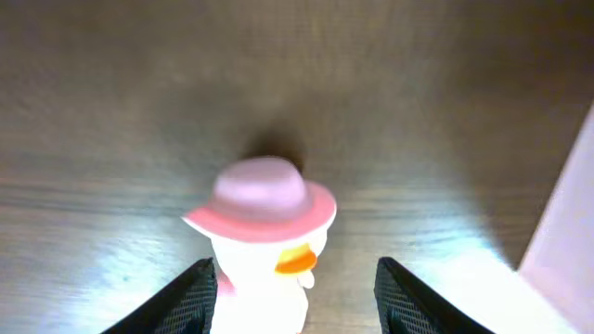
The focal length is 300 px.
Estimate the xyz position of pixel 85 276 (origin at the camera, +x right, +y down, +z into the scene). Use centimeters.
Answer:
(-13.5, 7.0, 19.0)

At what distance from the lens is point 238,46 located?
0.148 m

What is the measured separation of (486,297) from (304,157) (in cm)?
13.8

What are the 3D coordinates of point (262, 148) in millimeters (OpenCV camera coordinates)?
(-19, -10, 161)

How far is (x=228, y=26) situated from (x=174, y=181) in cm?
8.7

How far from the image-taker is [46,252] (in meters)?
0.187

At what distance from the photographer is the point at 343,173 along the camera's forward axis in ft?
0.532

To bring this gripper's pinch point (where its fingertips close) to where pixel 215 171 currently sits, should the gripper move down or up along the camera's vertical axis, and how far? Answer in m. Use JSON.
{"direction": "up", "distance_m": 0.032}

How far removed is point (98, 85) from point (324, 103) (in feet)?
0.388

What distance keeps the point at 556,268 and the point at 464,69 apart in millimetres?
109

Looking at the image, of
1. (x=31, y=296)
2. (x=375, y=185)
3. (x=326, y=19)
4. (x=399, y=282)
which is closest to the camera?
(x=399, y=282)

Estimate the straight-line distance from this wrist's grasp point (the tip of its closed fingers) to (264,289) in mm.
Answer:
52

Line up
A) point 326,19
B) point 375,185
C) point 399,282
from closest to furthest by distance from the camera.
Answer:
1. point 399,282
2. point 326,19
3. point 375,185

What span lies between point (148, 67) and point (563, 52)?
0.201 meters

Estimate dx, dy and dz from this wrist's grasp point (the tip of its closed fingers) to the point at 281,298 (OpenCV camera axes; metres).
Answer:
(-0.007, 0.030, 0.052)

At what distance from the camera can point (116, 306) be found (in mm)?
195

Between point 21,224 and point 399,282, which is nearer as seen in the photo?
point 399,282

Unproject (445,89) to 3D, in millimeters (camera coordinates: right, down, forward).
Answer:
(73, -38, 148)

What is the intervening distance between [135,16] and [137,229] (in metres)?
0.117

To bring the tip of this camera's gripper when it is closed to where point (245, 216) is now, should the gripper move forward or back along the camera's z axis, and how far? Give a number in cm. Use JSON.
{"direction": "forward", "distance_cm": 3.5}

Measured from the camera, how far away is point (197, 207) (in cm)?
17.2

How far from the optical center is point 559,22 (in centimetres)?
13.7

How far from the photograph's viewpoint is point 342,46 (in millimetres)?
145

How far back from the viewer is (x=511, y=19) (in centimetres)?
13.8

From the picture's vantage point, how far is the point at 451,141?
15.4 cm
